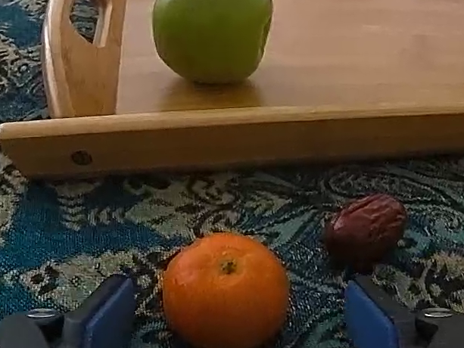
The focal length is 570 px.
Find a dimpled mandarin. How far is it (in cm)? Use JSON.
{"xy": [225, 290], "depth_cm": 14.4}
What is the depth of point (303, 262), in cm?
18.3
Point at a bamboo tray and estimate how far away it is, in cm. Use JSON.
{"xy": [360, 135], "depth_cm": 22.1}
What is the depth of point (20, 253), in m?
0.18
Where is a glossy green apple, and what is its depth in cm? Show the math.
Pixel: (213, 22)
Opposite edges: (151, 23), (271, 23)
Span in pixels = 271 - 151 = 120 px
Actual span ≈ 5.3 cm
Distance from the camera = focal length * actual span / span in pixels = 570 * 5.3 / 120 = 25.2 cm
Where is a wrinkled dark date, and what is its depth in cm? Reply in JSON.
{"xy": [365, 229], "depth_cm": 17.4}
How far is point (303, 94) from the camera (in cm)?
26.8
